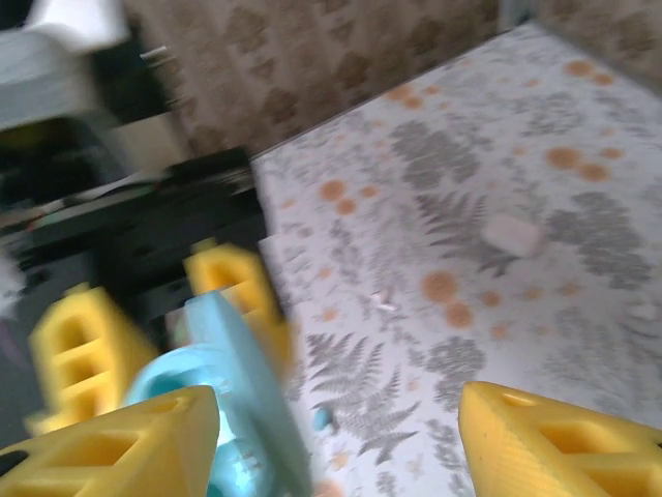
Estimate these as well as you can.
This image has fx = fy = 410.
Operator: Figure out the depth difference between the floral tablecloth at (579, 311) and the closer lid at (243, 383)
Roughly is fine. Answer in a sentence.
Robot: The range offset of the floral tablecloth at (579, 311) beyond the lid at (243, 383) is 12 inches.
Operator: Depth to point (35, 350), please. Roughly is fine. Answer in a sentence.
Robot: The range from the camera to point (35, 350) is 5 inches.
Operator: Compare the depth of point (539, 183) and point (288, 428). Which is farther? Answer in a sentence.
Robot: Comparing how far point (539, 183) and point (288, 428) are from the camera, the farther is point (539, 183).
Operator: In this image, which is closer: point (72, 24) or point (567, 367)? Answer in a sentence.
Robot: Between point (72, 24) and point (567, 367), the lens is nearest to point (72, 24).
Operator: Next: point (644, 153) or point (57, 252), which is closer to the camera? Answer in a sentence.
Robot: Between point (644, 153) and point (57, 252), the one closer to the camera is point (57, 252).
Operator: What's the as-the-crow-flies distance from point (567, 367) to the lid at (243, 383)? Roughly is fine. Answer in a sentence.
Robot: The distance from point (567, 367) to the lid at (243, 383) is 15 inches.
Operator: Any idea how far the floral tablecloth at (579, 311) is from point (644, 153)? Roughly is fine. Answer in a sentence.
Robot: The straight-line distance between the floral tablecloth at (579, 311) and point (644, 153) is 9 inches.
Operator: Point (57, 252) is how far from point (72, 24)? Roughly is fine. Answer in a sentence.
Robot: From point (72, 24) to point (57, 252) it is 3 inches.
